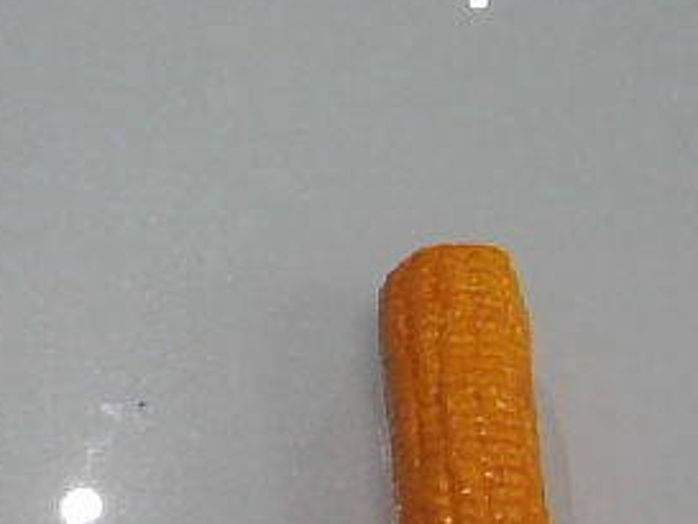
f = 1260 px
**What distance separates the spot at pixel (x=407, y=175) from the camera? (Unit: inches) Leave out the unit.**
17.9

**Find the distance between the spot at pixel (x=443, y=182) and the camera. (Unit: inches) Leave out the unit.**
17.8

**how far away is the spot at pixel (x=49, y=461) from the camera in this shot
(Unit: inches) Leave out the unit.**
14.7

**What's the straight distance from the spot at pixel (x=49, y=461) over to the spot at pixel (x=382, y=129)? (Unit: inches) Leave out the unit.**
7.0

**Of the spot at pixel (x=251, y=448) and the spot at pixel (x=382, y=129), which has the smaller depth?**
spot at pixel (x=251, y=448)

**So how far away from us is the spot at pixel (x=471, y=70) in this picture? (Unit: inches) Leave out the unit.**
19.4

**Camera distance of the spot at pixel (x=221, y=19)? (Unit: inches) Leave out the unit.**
20.2

